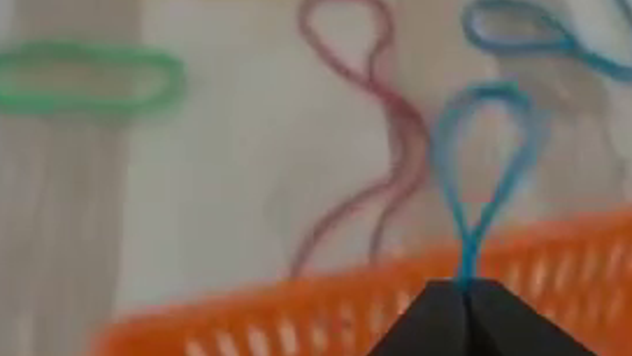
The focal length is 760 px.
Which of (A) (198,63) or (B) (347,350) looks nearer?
(B) (347,350)

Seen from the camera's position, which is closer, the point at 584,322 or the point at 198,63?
the point at 584,322

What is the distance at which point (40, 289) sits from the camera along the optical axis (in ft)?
0.769

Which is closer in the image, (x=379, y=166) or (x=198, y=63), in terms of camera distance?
(x=379, y=166)

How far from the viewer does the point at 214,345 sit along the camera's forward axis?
17.4 cm

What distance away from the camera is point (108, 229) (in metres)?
0.245

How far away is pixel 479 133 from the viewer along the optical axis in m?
0.261

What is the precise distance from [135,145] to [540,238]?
0.146 metres

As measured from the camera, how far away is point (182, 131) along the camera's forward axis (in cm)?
26.5

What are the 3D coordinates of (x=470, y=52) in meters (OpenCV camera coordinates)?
(0.059, -0.048, 0.282)

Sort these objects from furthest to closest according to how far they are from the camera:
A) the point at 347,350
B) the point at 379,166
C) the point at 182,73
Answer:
the point at 182,73 > the point at 379,166 > the point at 347,350

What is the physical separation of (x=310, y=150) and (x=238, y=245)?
4.3cm

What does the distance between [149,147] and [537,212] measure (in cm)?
13.2

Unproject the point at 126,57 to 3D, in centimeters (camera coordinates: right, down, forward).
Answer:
(-6.8, -4.4, 28.4)

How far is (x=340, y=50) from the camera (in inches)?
11.18

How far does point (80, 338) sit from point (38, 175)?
0.061 meters

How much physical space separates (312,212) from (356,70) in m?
0.062

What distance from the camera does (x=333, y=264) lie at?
0.235 metres

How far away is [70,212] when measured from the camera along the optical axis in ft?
0.815

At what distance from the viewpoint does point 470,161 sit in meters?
0.254

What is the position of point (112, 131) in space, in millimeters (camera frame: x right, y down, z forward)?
(-69, -16, 266)

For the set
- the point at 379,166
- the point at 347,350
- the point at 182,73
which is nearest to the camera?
the point at 347,350

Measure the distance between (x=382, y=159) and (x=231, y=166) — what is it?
5.1 centimetres
